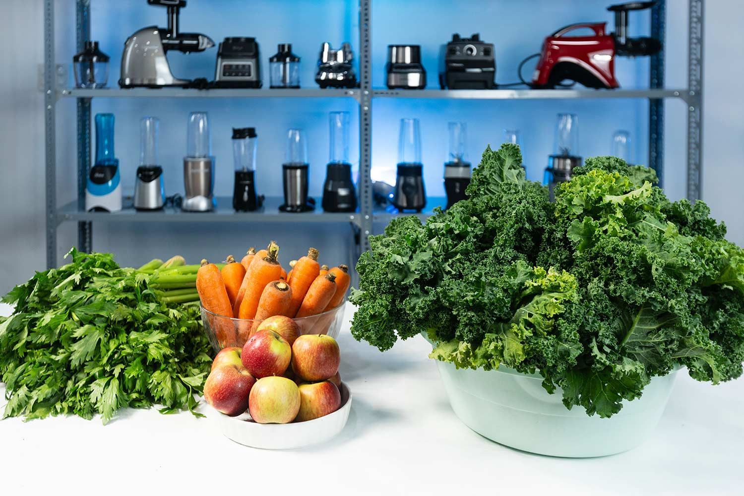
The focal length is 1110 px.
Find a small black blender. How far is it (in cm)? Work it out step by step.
Position in the image: (339, 168)
Endpoints: (339, 112), (339, 211)
Span in pixels = 211 - 112 = 99 px
Actual span ≈ 35.2 cm
Depth = focal length · actual span / span in pixels = 1110 · 35.2 / 99 = 394.7 cm
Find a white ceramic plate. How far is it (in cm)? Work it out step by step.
Position in the image: (286, 431)
Endpoints: (222, 433), (347, 418)
Span in pixels = √((347 - 222)² + (433 - 418)²) = 126 px
Actual span ≈ 18.8 cm
Depth = focal length · actual span / span in pixels = 1110 · 18.8 / 126 = 165.6 cm
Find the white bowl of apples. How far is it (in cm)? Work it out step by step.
Position in the image: (279, 388)
Endpoints: (204, 390), (346, 387)
Span in pixels = √((346 - 204)² + (390 - 387)²) = 142 px
Actual span ≈ 21.5 cm
Depth = focal length · actual span / span in pixels = 1110 · 21.5 / 142 = 168.1 cm
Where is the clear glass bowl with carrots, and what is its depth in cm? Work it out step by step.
Position in the image: (271, 296)
Endpoints: (201, 300), (346, 291)
Span in pixels = √((346 - 201)² + (300 - 291)²) = 145 px
Actual span ≈ 25.1 cm
Depth = focal length · actual span / span in pixels = 1110 · 25.1 / 145 = 192.1 cm
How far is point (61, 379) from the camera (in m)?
1.768
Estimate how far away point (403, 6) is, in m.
4.336
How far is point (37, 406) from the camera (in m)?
1.762
